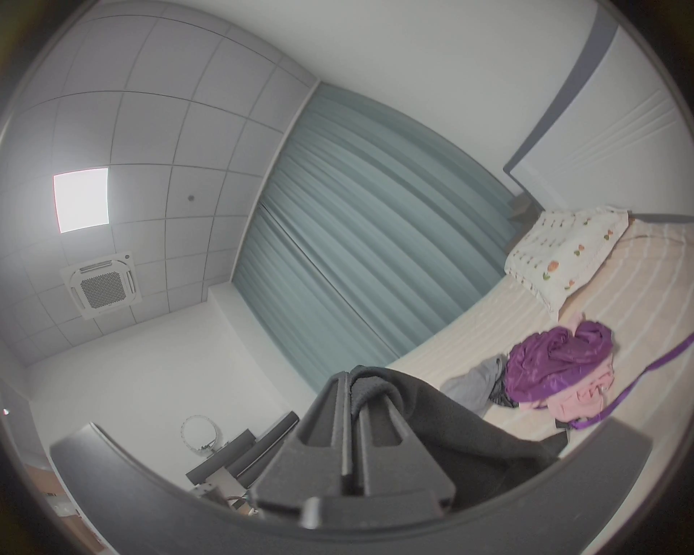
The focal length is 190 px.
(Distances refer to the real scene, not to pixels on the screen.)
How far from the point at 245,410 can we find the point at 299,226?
2.653 m

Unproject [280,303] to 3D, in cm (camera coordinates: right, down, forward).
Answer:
(-92.0, 35.5, 251.7)

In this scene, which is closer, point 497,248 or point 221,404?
point 497,248

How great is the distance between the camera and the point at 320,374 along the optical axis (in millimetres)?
2459

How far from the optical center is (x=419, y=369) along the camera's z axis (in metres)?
0.993

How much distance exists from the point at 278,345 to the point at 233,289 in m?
1.290

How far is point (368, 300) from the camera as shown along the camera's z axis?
5.987 feet

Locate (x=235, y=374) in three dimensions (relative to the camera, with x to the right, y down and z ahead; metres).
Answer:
(-1.697, 1.473, 2.419)

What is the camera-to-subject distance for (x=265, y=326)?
2.882 m

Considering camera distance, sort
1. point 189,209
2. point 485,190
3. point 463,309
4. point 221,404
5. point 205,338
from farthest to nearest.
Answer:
1. point 205,338
2. point 221,404
3. point 189,209
4. point 463,309
5. point 485,190

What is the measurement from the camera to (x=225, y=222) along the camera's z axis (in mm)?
2176

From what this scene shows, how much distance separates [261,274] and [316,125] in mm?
2071

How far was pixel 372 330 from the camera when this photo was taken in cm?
187.1

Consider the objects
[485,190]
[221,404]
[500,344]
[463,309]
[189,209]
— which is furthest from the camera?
[221,404]

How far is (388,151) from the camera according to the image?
1.403 m

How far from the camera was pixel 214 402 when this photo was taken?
6.494 feet

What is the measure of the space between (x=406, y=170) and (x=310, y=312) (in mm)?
1831

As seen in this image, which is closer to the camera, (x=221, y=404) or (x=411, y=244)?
(x=411, y=244)

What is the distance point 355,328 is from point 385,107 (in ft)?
7.172

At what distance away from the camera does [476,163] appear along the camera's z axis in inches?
43.59

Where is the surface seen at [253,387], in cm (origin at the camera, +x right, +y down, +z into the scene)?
(-141.3, 167.0, 244.0)

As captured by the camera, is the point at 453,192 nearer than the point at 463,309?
Yes

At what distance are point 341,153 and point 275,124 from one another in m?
0.893
